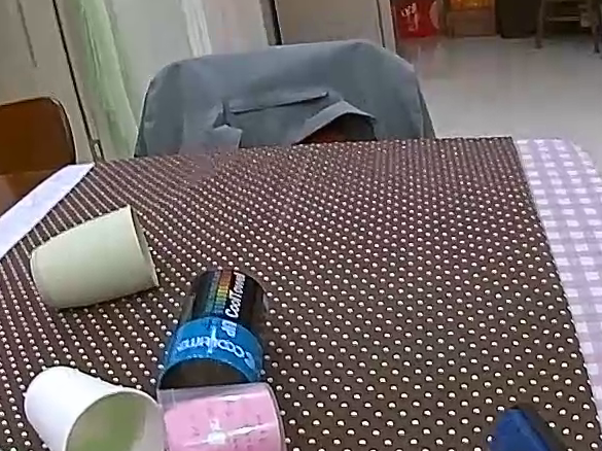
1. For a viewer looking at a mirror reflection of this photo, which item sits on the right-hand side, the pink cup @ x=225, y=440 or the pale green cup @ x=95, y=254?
the pale green cup
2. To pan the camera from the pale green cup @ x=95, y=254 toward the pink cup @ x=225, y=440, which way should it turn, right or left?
right
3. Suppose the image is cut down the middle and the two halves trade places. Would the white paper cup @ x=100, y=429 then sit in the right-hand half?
yes
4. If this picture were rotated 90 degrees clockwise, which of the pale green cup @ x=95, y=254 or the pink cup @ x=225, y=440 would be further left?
the pink cup
